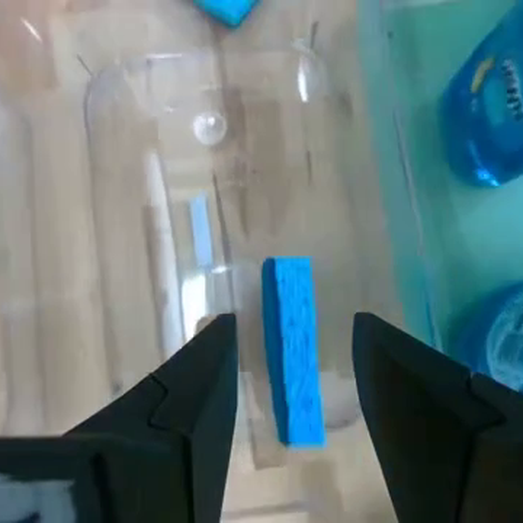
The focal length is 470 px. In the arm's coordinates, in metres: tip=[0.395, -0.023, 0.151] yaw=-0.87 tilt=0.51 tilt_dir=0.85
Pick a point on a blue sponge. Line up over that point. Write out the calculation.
Blue sponge: pixel (289, 331)
Where the gripper would land: (304, 336)
Offset right in the image ≈ -0.005 m
Offset up in the image ≈ 0.002 m
Image right, in the arm's axes = (cos(yaw), sin(yaw)) = (cos(-0.87), sin(-0.87)) = (0.645, -0.764)
Image up, in the arm's axes = (-sin(yaw), cos(yaw)) = (0.764, 0.645)
Move = offset right × image right + offset up × image up = -0.005 × (0.645, -0.764) + 0.002 × (0.764, 0.645) = (-0.002, 0.005) m
New position = tip + move = (0.395, -0.023) + (-0.002, 0.005) = (0.393, -0.018) m
Length of the move = √((-0.002)² + 0.005²) = 0.005 m
Lined up before moving (within 0.02 m)? 0.005 < 0.02, so yes
